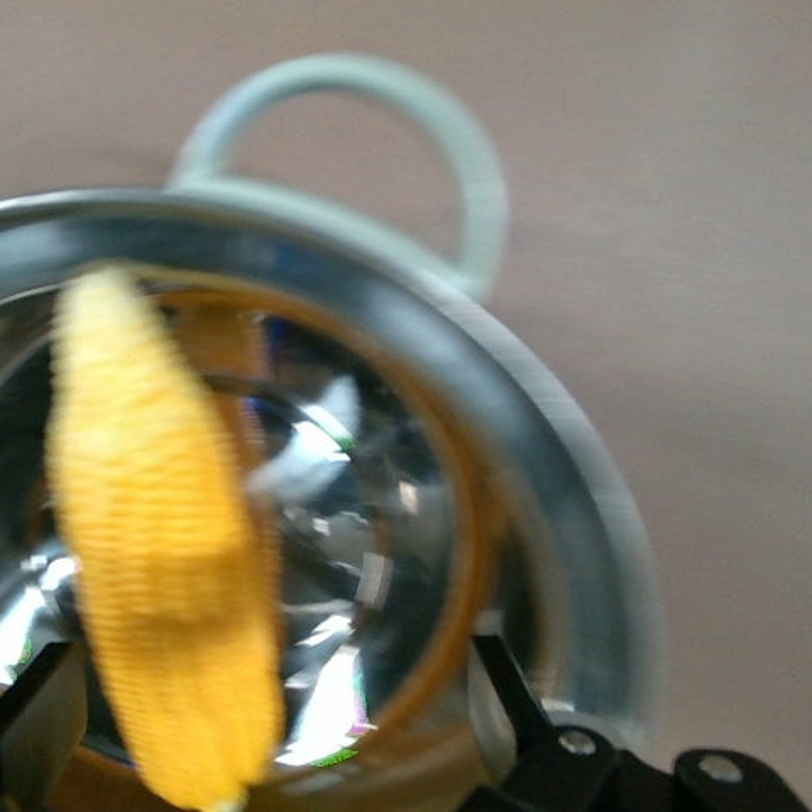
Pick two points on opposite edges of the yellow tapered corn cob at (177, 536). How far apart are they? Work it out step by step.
True span ≈ 4.6 cm
Edges: (76, 562), (250, 519)
Span in pixels = √((250 - 76)² + (562 - 519)²) = 179 px
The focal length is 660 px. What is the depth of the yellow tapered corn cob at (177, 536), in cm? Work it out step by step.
Distance = focal length × true span / span in pixels = 660 × 4.6 / 179 = 17.0 cm
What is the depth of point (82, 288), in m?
0.156
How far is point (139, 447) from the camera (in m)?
0.161
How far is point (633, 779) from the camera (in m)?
0.100
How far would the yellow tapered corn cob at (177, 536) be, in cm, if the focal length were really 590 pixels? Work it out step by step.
Distance = focal length × true span / span in pixels = 590 × 4.6 / 179 = 15.2 cm
